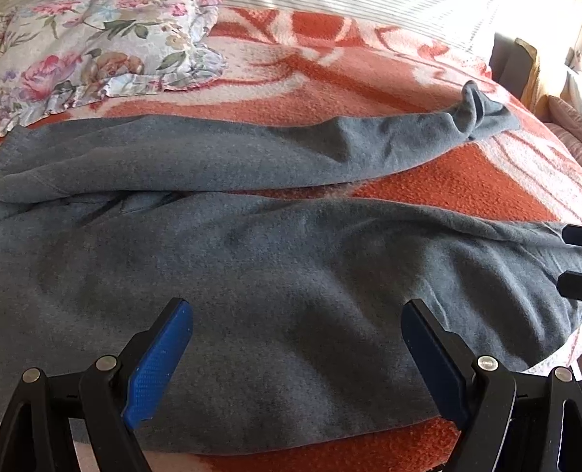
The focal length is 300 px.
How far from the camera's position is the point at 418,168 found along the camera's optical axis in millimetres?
318

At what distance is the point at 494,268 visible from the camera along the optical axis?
0.217m

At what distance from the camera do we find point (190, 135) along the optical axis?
0.283 meters

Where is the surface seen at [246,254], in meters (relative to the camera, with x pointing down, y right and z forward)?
(0.014, -0.033, 0.223)

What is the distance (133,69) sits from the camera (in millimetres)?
339

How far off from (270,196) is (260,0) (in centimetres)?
46.8

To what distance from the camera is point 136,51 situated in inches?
12.72

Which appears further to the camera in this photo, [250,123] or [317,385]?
[250,123]

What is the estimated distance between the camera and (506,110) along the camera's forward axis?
16.26 inches

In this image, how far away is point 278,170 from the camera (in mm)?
254

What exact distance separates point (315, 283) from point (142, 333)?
0.145 metres

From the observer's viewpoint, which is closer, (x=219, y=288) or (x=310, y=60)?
(x=219, y=288)

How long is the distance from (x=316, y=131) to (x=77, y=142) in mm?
260

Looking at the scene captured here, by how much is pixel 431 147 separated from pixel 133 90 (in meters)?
0.389

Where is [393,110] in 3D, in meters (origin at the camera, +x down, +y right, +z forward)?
(-0.178, 0.147, 0.383)

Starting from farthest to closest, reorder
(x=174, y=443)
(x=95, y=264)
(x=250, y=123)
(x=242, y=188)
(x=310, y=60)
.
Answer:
(x=310, y=60) > (x=250, y=123) > (x=242, y=188) > (x=95, y=264) > (x=174, y=443)

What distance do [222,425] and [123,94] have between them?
39.8cm

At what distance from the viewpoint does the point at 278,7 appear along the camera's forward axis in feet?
1.555

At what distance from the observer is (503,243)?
0.789 ft

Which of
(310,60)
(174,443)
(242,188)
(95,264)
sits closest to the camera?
(174,443)

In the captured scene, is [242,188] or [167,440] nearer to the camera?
[167,440]

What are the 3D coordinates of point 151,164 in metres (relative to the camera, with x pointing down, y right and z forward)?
(-0.058, -0.116, 0.223)

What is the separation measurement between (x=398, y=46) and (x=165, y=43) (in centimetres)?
52.6
